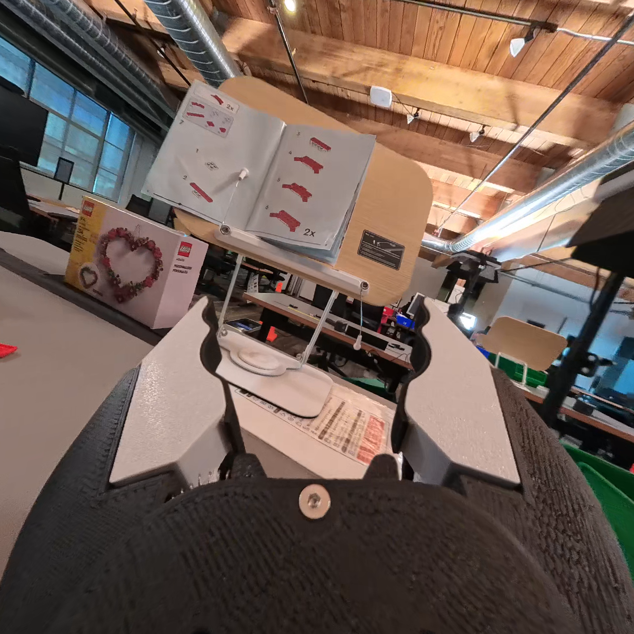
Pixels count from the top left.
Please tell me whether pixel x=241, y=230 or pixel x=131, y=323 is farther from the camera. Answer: Pixel x=131, y=323 is the farther one.
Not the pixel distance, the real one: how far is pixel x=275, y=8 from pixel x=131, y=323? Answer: It comes to 3.19 metres.
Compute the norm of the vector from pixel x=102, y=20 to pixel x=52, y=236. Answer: It's about 3.92 metres.
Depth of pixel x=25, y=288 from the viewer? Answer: It's about 0.36 metres away.
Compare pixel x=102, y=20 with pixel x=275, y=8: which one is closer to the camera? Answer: Looks like pixel x=275, y=8.
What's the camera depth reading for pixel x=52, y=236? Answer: 2.00 metres.
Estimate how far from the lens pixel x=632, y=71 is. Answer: Close to 2.21 metres.
